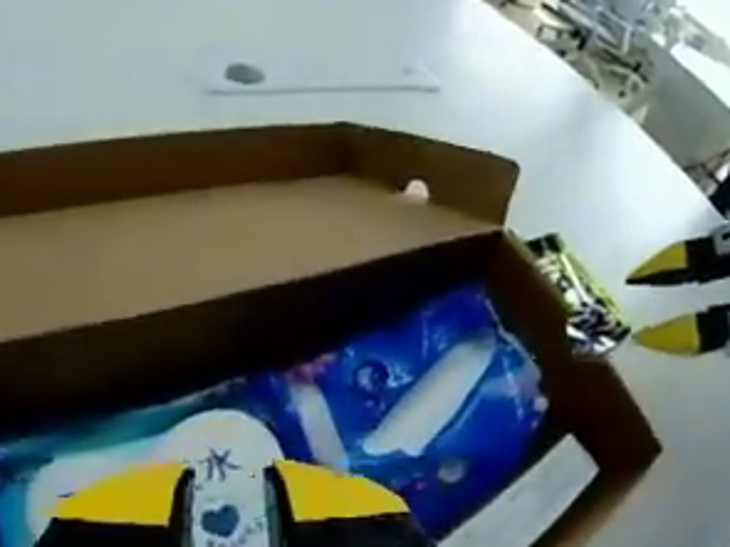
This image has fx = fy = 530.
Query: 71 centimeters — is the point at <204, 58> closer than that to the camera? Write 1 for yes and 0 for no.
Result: 1
